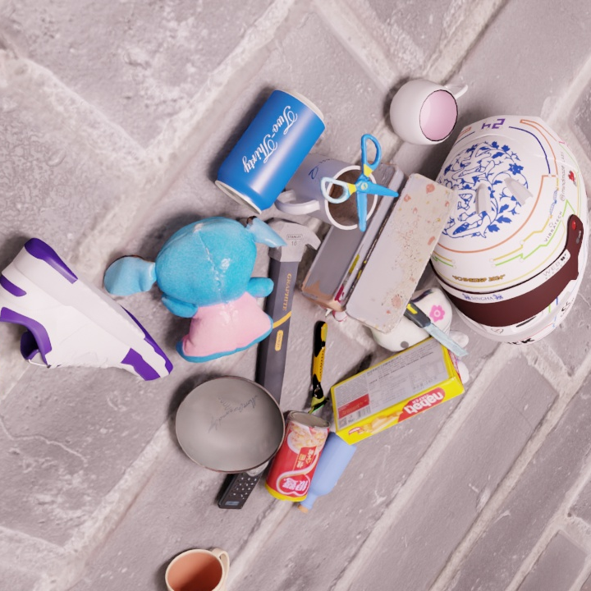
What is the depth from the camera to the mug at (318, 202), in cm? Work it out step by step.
Edge pixels: (289, 180), (377, 204)
True span across the line of sight ~ 12.1 cm
Span in pixels = sqrt((377 - 289)**2 + (204 - 180)**2) = 91 px
Focal length ~ 750 px
Depth = focal length * true span / span in pixels = 750 * 12.1 / 91 = 99.7 cm
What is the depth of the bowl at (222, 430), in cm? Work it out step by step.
Edge pixels: (174, 424), (284, 424)
True span across the line of sight ~ 15.2 cm
Span in pixels = 284 - 174 = 110 px
Depth = focal length * true span / span in pixels = 750 * 15.2 / 110 = 103.6 cm
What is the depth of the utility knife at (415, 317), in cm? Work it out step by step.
Edge pixels: (372, 337), (468, 337)
True span across the line of sight ~ 14.1 cm
Span in pixels = 468 - 372 = 96 px
Depth = focal length * true span / span in pixels = 750 * 14.1 / 96 = 110.2 cm
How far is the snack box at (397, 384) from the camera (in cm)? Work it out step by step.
Edge pixels: (332, 419), (455, 361)
True span across the line of sight ~ 20.4 cm
Span in pixels = sqrt((455 - 332)**2 + (419 - 361)**2) = 136 px
Depth = focal length * true span / span in pixels = 750 * 20.4 / 136 = 112.5 cm
